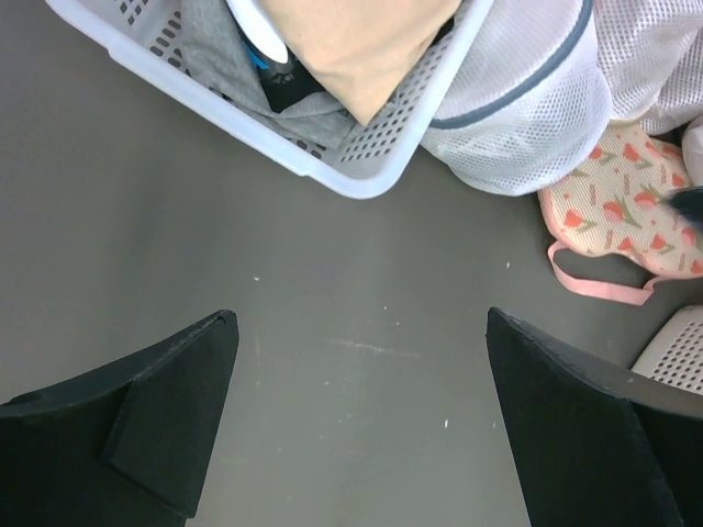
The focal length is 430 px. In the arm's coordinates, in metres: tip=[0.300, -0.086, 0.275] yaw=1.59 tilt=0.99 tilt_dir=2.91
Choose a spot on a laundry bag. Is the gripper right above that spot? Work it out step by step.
Laundry bag: pixel (523, 112)
Spot straight below the gripper: (261, 303)
Offset right in the picture: about 0.177 m
Offset up in the picture: about 0.149 m
Picture right, in the arm's axes = (cos(yaw), sin(yaw)) = (cos(1.59), sin(1.59)) = (-0.019, 1.000)
Picture up, in the arm's axes = (-sin(yaw), cos(yaw)) = (-1.000, -0.019)
Move = offset right * picture right + offset up * picture up = 0.177 * (-0.019, 1.000) + 0.149 * (-1.000, -0.019) = (-0.152, 0.174) m
Target = tip + move = (0.300, -0.086) + (-0.152, 0.174) = (0.148, 0.088) m
Length of the move = sqrt((-0.152)^2 + 0.174^2) = 0.231 m
Lined up (within 0.02 m)? 0.231 >= 0.02, so no
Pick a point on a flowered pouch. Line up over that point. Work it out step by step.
Flowered pouch: pixel (606, 209)
Spot straight below the gripper: (261, 303)
Offset right in the picture: about 0.360 m
Offset up in the picture: about 0.100 m
Picture right, in the arm's axes = (cos(yaw), sin(yaw)) = (cos(1.59), sin(1.59)) = (-0.019, 1.000)
Picture up, in the arm's axes = (-sin(yaw), cos(yaw)) = (-1.000, -0.019)
Move = offset right * picture right + offset up * picture up = 0.360 * (-0.019, 1.000) + 0.100 * (-1.000, -0.019) = (-0.107, 0.358) m
Target = tip + move = (0.300, -0.086) + (-0.107, 0.358) = (0.193, 0.272) m
Length of the move = sqrt((-0.107)^2 + 0.358^2) = 0.374 m
Lined up already (within 0.02 m)? 0.374 >= 0.02, so no
